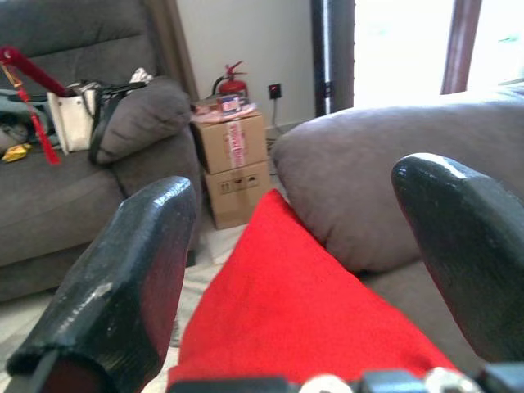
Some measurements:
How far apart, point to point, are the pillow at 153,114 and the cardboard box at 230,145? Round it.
The 3D distance between the pillow at 153,114 and the cardboard box at 230,145 comes to 34 cm.
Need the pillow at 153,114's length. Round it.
End to end, the pillow at 153,114 spans about 24 cm.
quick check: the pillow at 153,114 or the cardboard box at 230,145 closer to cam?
Comparing the pillow at 153,114 with the cardboard box at 230,145, the nearer to the camera is the pillow.
